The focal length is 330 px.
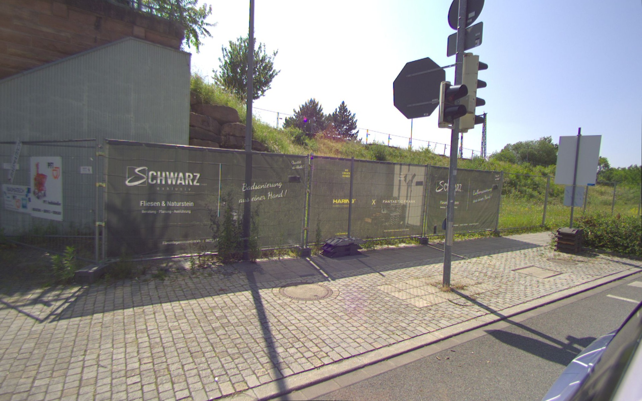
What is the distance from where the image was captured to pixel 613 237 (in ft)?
26.8

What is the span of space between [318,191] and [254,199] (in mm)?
1394

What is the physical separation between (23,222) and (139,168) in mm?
4256

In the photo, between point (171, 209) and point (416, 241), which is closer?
point (171, 209)

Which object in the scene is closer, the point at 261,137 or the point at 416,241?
the point at 416,241

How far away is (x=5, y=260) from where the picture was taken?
541cm

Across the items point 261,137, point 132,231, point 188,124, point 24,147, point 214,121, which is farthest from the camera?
point 261,137

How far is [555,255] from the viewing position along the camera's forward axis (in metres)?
7.49

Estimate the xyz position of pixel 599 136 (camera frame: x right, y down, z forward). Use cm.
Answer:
(679, -139, 798)

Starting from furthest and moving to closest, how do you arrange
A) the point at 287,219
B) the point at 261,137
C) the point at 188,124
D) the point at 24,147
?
the point at 261,137, the point at 188,124, the point at 24,147, the point at 287,219

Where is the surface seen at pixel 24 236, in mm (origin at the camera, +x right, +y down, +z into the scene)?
(-5813, 755, 6613)

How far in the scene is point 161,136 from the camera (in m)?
8.79

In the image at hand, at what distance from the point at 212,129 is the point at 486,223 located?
903 centimetres

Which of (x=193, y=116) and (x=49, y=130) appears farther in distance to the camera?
(x=193, y=116)

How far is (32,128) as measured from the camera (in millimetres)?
7217

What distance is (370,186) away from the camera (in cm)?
750

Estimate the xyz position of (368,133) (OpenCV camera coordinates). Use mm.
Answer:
(5333, -6266, 34241)

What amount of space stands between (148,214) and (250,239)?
170cm

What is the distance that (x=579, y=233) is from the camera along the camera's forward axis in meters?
8.06

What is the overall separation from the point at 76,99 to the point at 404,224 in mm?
8219

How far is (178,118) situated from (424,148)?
116 feet

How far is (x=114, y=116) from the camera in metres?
8.15

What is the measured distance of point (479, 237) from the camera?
31.9 ft
